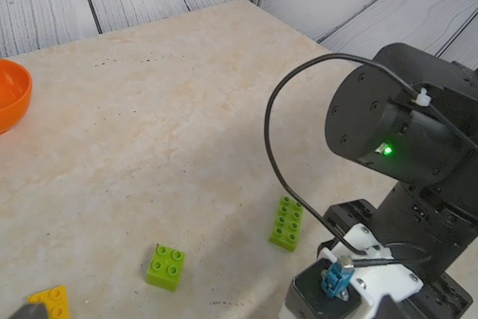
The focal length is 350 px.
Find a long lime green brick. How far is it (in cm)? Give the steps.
Location: (290, 219)
Edges: (281, 246), (294, 200)
Size in the image = sqrt((294 - 281)^2 + (246 - 200)^2) = 48 px
True size ≈ 6.0 cm
Distance = focal length * true size / size in the image = 350 * 6.0 / 48 = 43.8 cm
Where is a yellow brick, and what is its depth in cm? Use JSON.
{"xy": [55, 299], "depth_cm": 30.6}
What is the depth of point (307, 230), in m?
0.424
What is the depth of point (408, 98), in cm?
17.3
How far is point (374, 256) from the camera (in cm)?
23.0
